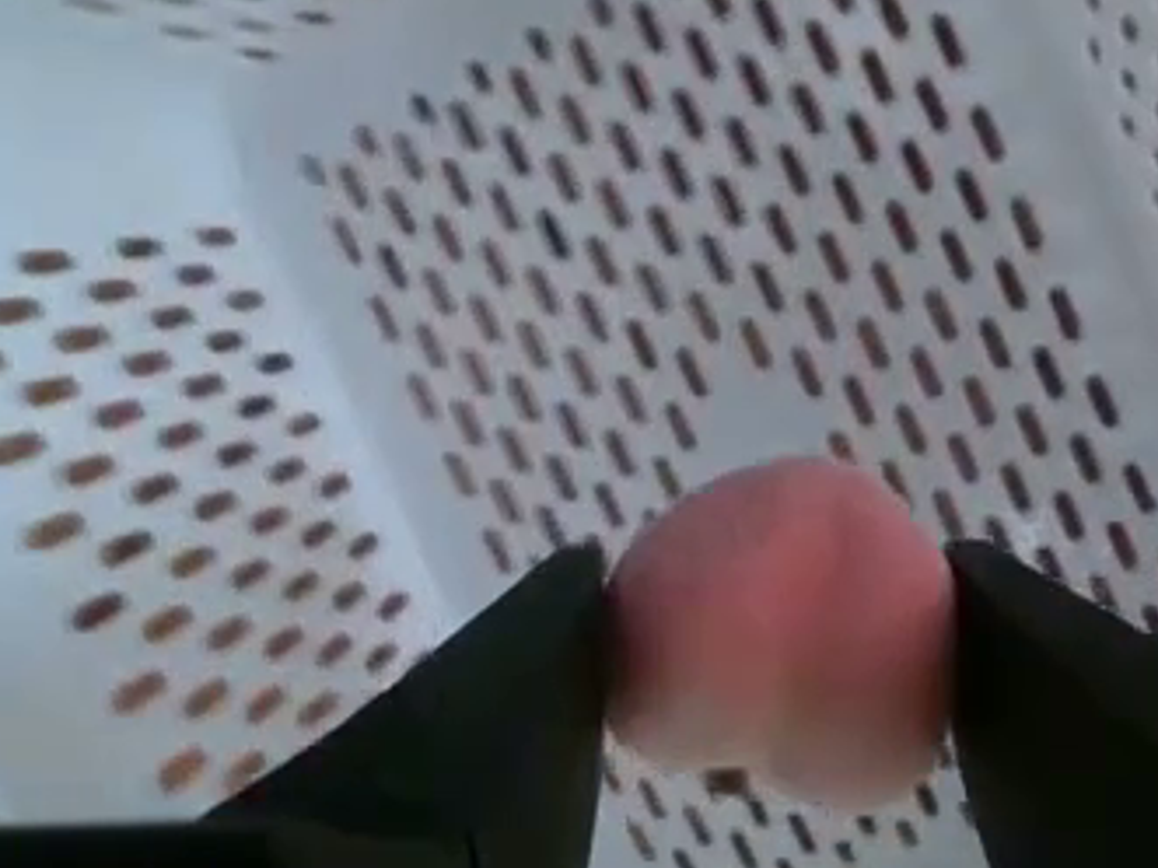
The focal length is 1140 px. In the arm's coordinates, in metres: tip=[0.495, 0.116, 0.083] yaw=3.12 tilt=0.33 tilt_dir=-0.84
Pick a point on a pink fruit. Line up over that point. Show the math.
Pink fruit: pixel (785, 582)
Going straight down, the gripper lands at: (789, 590)
Gap right in the image ≈ 0.002 m
Gap up in the image ≈ 0.005 m
Image right, in the arm's axes = (cos(yaw), sin(yaw)) = (cos(3.12), sin(3.12)) = (-1.000, 0.022)
Image up, in the arm's axes = (-sin(yaw), cos(yaw)) = (-0.022, -1.000)
Move = gap right · image right + gap up · image up = 0.002 · (-1.000, 0.022) + 0.005 · (-0.022, -1.000) = (-0.002, -0.005) m
New position = tip + move = (0.495, 0.116) + (-0.002, -0.005) = (0.493, 0.111) m
Length of the move = √((-0.002)² + (-0.005)²) = 0.005 m
Lined up before moving (within 0.02 m)? 0.005 < 0.02, so yes
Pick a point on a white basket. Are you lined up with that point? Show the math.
White basket: pixel (390, 166)
Going straight down, the gripper lands at: (789, 590)
Gap right in the image ≈ -0.075 m
Gap up in the image ≈ 0.046 m
Image right, in the arm's axes = (cos(yaw), sin(yaw)) = (cos(3.12), sin(3.12)) = (-1.000, 0.022)
Image up, in the arm's axes = (-sin(yaw), cos(yaw)) = (-0.022, -1.000)
Move = gap right · image right + gap up · image up = -0.075 · (-1.000, 0.022) + 0.046 · (-0.022, -1.000) = (0.074, -0.048) m
New position = tip + move = (0.495, 0.116) + (0.074, -0.048) = (0.569, 0.068) m
Length of the move = √(0.074² + (-0.048)²) = 0.088 m
Lined up (within 0.02 m)? 0.088 ≥ 0.02, so no
